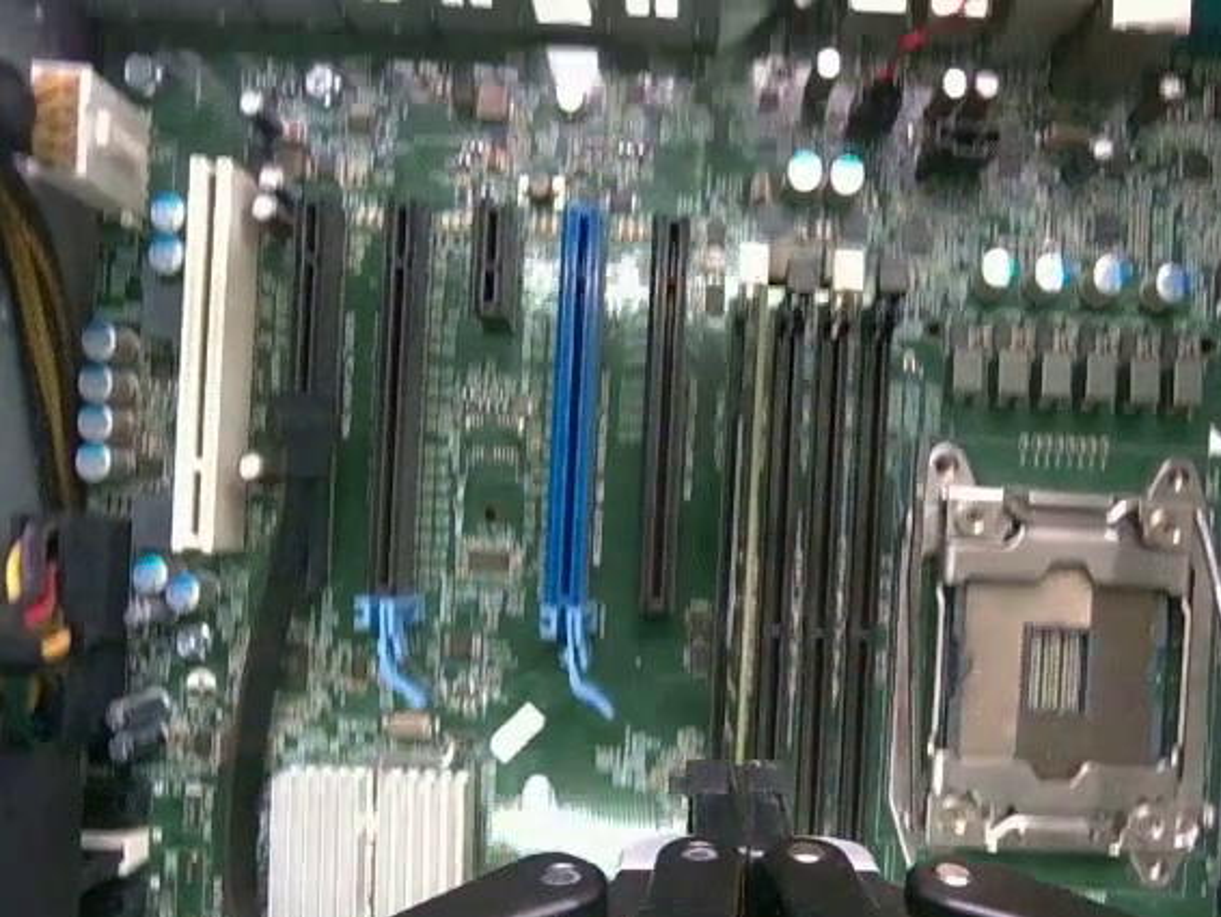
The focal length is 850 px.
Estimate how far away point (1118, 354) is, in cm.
20.1
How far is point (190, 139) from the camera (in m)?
0.198
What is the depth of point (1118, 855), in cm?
20.4
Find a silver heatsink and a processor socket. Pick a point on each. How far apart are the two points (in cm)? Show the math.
Silver heatsink: pixel (367, 842), depth ~ 19.4 cm
Processor socket: pixel (1071, 594), depth ~ 20.0 cm
Offset in the image plane ~ 17.3 cm
Depth offset = 20.0 - 19.4 = 0.6 cm
Total distance = sqrt(offset in the image plane**2 + depth offset**2) = sqrt(17.3**2 + 0.6**2) = 17.3 cm
